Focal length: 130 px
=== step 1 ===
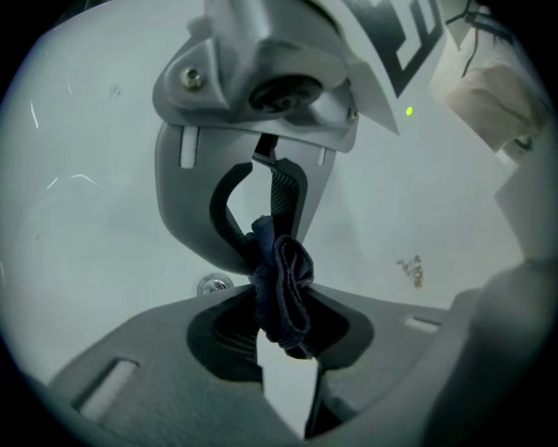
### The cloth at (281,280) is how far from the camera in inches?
3

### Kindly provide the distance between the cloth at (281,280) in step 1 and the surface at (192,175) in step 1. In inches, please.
3

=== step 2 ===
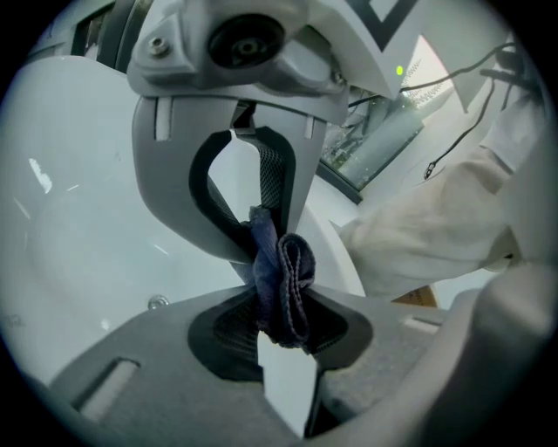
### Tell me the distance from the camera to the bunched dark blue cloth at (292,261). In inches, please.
4

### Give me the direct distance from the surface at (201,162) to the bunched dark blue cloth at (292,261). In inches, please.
4

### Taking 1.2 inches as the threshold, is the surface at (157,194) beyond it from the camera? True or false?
True

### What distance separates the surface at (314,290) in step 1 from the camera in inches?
3

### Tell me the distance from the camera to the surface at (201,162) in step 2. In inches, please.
3

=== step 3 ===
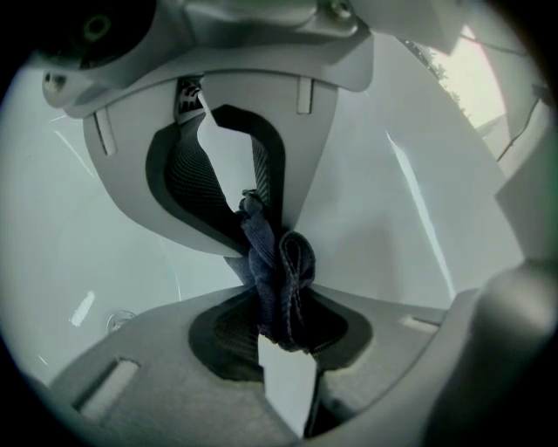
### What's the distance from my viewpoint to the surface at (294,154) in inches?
3

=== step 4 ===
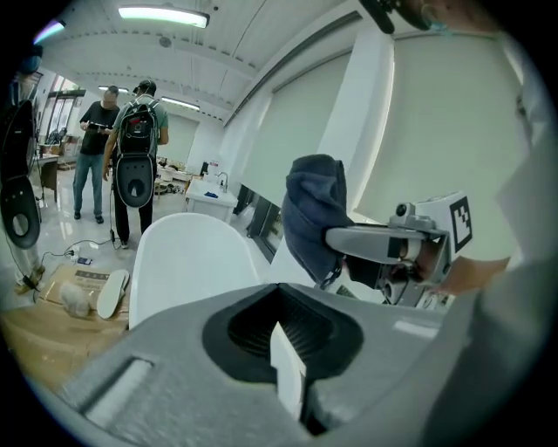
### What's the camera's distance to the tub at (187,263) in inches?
36

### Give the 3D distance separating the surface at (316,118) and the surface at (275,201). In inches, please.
29

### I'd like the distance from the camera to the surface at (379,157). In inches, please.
19

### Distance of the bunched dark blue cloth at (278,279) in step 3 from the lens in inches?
3

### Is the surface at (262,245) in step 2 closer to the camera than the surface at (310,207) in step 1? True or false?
True

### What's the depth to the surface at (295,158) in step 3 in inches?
3

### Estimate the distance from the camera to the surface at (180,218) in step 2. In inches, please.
3

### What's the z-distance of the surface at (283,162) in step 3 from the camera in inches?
3

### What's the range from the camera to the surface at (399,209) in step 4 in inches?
5

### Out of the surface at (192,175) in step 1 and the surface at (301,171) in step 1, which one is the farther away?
surface at (301,171) in step 1

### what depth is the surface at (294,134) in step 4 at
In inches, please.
41

